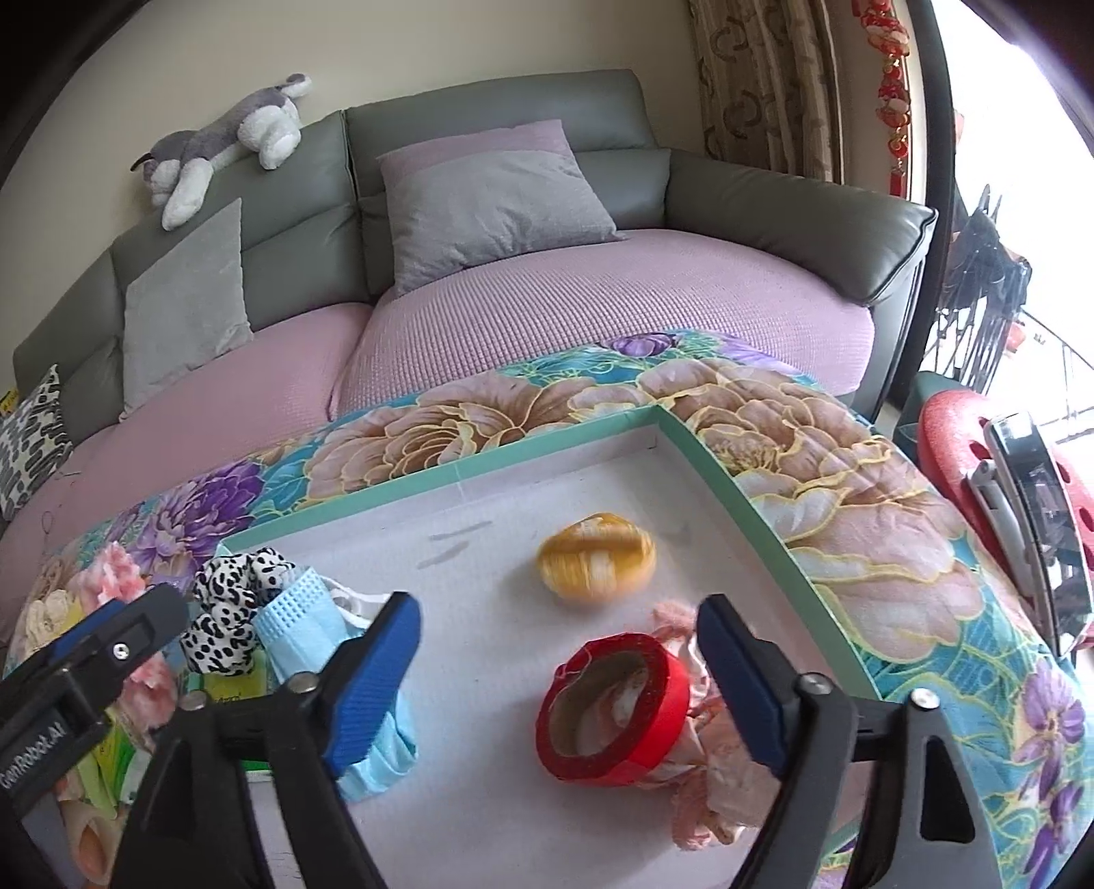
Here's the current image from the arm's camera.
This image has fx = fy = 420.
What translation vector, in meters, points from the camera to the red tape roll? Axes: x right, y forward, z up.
[0.021, 0.138, -0.081]
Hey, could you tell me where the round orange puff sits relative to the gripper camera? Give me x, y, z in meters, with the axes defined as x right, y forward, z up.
[0.018, 0.180, -0.032]
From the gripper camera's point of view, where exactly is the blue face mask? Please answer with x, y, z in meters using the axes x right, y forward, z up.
[-0.079, 0.121, -0.050]
